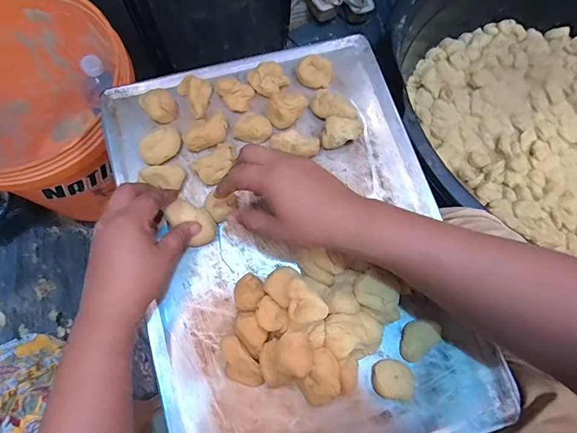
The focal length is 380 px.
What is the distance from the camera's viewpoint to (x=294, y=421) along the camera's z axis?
1.191 feet

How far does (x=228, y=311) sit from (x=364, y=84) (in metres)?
0.31

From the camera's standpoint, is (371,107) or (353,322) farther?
(371,107)

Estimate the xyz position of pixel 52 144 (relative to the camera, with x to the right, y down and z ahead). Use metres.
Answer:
(-0.508, -0.154, 0.788)

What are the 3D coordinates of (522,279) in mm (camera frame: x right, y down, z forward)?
(172, 47, 288)

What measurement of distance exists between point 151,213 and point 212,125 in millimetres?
130

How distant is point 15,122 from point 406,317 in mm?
766

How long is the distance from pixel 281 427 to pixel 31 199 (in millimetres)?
565

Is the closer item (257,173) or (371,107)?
(257,173)

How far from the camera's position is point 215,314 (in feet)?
1.26

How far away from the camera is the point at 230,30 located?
801 millimetres

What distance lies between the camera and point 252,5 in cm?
76.2

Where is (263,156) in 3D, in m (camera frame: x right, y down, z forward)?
(-0.023, -0.052, 0.330)

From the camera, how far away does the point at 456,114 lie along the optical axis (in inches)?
32.66

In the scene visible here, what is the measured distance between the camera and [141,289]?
31.0 centimetres

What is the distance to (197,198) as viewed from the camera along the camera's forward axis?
41.1 centimetres

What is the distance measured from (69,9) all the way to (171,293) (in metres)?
0.49

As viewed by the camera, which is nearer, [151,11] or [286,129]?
[286,129]

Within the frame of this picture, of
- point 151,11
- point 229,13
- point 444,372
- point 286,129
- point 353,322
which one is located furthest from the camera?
point 229,13

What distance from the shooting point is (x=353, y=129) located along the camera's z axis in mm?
426

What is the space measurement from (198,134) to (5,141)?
20.65 inches

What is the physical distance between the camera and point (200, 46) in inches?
31.77

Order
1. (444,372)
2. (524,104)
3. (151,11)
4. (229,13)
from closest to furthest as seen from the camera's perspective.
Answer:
(444,372) < (151,11) < (229,13) < (524,104)
